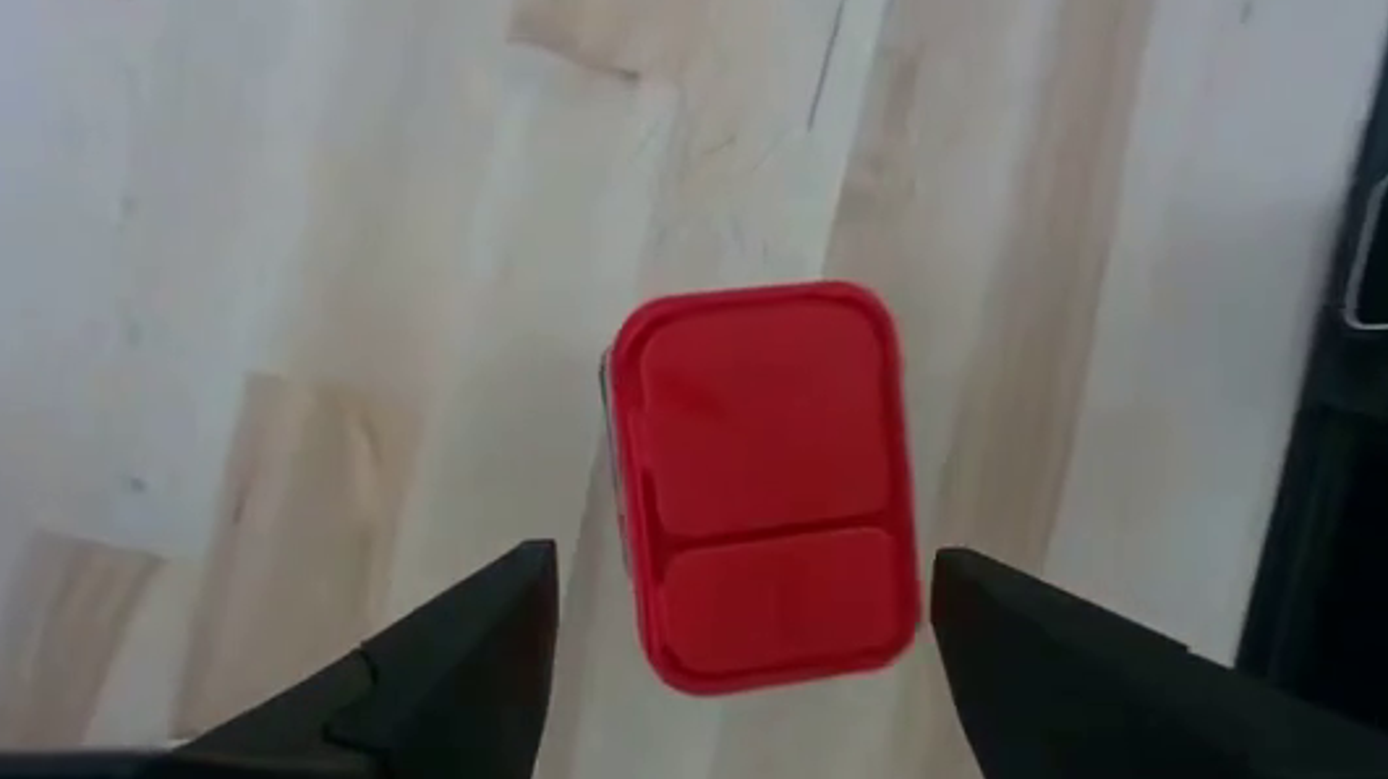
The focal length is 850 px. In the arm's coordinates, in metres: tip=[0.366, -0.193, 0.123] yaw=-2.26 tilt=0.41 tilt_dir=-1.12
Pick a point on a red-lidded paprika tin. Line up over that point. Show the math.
Red-lidded paprika tin: pixel (761, 484)
Spot straight below the gripper: (706, 554)
Offset right in the picture ≈ 0.009 m
Offset up in the picture ≈ 0.011 m
Picture right, in the arm's axes = (cos(yaw), sin(yaw)) = (cos(-2.26), sin(-2.26)) = (-0.636, -0.772)
Picture up, in the arm's axes = (-sin(yaw), cos(yaw)) = (0.772, -0.636)
Move = offset right × picture right + offset up × picture up = 0.009 × (-0.636, -0.772) + 0.011 × (0.772, -0.636) = (0.003, -0.014) m
Target = tip + move = (0.366, -0.193) + (0.003, -0.014) = (0.369, -0.207) m
Length of the move = √(0.003² + (-0.014)²) = 0.014 m
Lined up already (within 0.02 m)? 0.014 < 0.02, so yes
